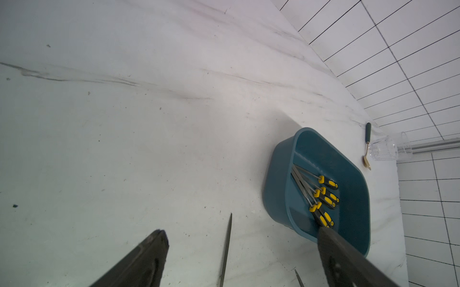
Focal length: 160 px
**Question:** Range to the teal storage box located at <305, 150>?
(A) 19.9 cm (B) 55.0 cm (C) 33.1 cm
**Answer:** C

**Question:** In which direction and by how much should the end effector translate sideways to align with the teal storage box located at <305, 150>?
(A) right by 14.1 cm (B) left by 14.1 cm
**Answer:** A

